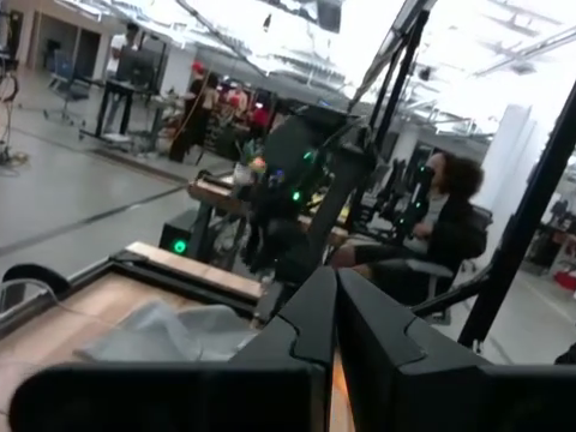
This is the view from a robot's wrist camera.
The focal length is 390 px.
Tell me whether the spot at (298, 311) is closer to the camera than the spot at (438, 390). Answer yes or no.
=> No.
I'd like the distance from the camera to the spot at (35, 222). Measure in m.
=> 3.06
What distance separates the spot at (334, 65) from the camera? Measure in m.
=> 4.93
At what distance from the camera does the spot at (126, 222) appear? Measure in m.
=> 3.58
